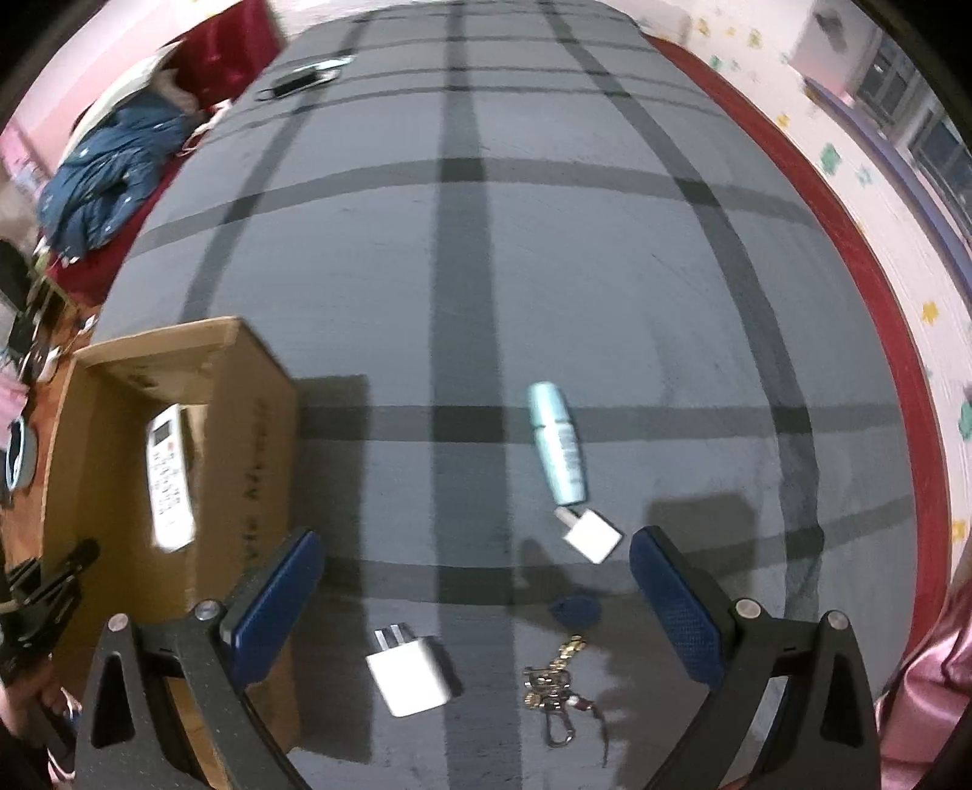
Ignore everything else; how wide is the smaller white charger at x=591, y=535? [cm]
2.7cm or so.
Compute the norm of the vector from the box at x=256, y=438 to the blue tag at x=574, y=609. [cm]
It comes to 24.3cm.
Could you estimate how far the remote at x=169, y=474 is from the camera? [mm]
About 237mm from the camera.
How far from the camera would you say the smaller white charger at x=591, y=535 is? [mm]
That's 231mm.
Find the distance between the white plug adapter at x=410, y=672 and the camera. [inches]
8.1in.
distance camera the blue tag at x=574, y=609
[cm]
23.3cm or so.
